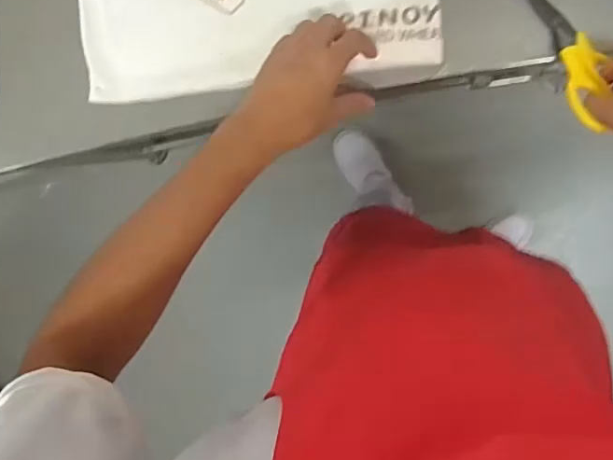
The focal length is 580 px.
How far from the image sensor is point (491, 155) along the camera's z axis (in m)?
1.328

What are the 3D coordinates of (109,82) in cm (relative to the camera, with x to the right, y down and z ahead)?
(-23.5, -16.6, 62.8)

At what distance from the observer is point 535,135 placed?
1.342 meters

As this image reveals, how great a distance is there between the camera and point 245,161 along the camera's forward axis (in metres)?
0.439

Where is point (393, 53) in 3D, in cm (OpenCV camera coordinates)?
(8.1, -16.7, 52.0)

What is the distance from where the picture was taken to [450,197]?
1.347m

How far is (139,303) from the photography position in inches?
16.27

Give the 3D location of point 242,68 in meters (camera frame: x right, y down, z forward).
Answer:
(-0.069, -0.167, 0.584)

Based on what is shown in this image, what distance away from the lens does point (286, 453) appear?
24.9 centimetres

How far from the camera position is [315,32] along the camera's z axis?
479 millimetres

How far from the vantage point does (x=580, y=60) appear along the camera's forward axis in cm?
45.9

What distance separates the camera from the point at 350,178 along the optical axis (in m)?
1.471
